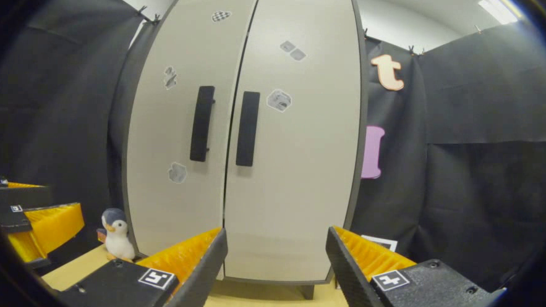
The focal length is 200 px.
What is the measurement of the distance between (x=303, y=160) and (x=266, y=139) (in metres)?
0.075

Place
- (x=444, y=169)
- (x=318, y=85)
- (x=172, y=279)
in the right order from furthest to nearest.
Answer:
(x=444, y=169)
(x=318, y=85)
(x=172, y=279)

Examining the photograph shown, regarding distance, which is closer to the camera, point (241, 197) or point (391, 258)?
point (391, 258)

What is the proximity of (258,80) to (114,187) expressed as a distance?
40.04 inches

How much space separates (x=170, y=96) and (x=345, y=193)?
0.398 meters

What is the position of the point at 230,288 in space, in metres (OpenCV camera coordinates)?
(-0.130, 0.454, 0.446)

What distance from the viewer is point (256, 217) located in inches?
13.59

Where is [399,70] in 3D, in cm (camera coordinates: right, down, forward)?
(69.7, -52.4, 84.4)

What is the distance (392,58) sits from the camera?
0.843 meters

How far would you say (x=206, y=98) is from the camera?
0.330 meters

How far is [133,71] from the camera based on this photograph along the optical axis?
0.785 metres

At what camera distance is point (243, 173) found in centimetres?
34.0

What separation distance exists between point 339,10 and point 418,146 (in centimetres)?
88.5

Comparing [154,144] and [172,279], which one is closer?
[172,279]

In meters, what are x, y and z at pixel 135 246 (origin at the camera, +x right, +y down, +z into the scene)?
(-0.349, 0.267, 0.355)

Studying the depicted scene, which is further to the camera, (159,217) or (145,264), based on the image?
(159,217)

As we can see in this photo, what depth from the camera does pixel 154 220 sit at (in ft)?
1.154

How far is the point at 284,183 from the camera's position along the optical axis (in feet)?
1.120

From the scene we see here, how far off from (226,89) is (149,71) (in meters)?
0.203

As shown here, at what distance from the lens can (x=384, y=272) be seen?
7.2 cm

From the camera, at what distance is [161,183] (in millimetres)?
347

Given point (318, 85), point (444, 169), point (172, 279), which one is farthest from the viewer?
point (444, 169)

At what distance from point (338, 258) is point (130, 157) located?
16.87 inches
